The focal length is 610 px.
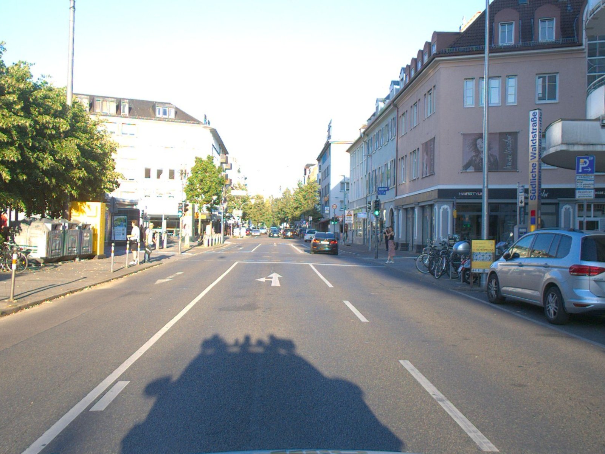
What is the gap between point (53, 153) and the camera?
23623mm

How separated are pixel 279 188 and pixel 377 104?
16.7m

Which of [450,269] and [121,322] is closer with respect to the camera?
[121,322]

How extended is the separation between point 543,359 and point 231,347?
12.6 ft

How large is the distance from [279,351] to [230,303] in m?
4.94

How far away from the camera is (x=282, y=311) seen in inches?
430

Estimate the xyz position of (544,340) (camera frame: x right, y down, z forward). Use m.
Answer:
(3.47, 1.55, 8.88)

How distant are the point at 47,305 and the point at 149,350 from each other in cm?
595

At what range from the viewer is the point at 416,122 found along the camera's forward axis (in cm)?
4260

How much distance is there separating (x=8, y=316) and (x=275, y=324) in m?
5.15

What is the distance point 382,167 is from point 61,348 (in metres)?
48.6

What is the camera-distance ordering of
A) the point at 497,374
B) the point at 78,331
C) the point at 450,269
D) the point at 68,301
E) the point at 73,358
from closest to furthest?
the point at 497,374
the point at 73,358
the point at 78,331
the point at 68,301
the point at 450,269

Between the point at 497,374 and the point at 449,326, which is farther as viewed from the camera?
the point at 449,326

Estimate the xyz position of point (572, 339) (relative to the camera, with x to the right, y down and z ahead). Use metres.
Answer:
(3.90, 1.56, 8.96)

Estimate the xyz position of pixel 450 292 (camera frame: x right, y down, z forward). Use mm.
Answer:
(3618, 1520, 15010)

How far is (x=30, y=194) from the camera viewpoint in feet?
78.3

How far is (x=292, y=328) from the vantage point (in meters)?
9.14

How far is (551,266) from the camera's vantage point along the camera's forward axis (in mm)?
11265

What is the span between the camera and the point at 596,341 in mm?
8947

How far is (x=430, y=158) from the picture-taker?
124ft

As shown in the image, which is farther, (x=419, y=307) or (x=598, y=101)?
(x=598, y=101)

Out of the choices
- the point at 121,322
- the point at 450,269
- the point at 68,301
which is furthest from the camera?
the point at 450,269

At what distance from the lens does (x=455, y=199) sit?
33607mm
